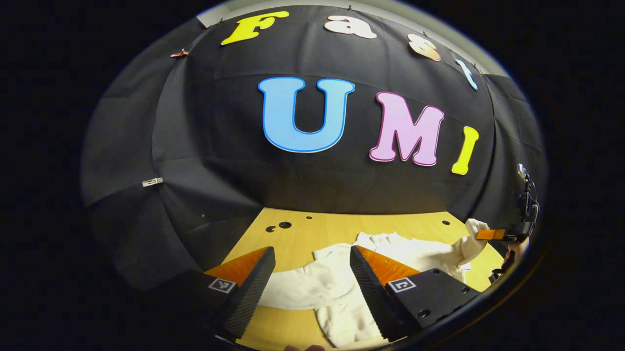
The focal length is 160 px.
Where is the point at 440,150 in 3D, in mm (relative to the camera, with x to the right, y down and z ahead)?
(582, -147, 521)

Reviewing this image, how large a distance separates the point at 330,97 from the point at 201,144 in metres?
0.563

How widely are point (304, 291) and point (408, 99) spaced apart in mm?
795

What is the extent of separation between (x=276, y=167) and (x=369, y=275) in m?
0.560

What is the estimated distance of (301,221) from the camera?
670 mm

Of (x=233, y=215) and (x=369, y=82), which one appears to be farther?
(x=233, y=215)

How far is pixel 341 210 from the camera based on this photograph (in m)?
0.704

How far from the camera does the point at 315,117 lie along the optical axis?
496mm

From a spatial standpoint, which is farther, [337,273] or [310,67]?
[310,67]

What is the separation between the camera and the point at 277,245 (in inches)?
19.35

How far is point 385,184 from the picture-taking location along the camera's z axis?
24.31 inches

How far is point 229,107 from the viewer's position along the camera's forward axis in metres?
0.475

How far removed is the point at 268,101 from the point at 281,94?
0.050 meters

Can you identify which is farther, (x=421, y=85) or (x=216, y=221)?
(x=216, y=221)

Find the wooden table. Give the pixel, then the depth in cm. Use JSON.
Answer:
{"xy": [313, 229], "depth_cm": 60.8}

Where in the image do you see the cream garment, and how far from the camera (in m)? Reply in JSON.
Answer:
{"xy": [342, 287], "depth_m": 0.311}

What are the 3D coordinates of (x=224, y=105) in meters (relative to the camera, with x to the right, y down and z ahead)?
(-0.335, -0.322, 0.468)

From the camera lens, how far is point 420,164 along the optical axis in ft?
1.815

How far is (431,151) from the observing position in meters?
0.524
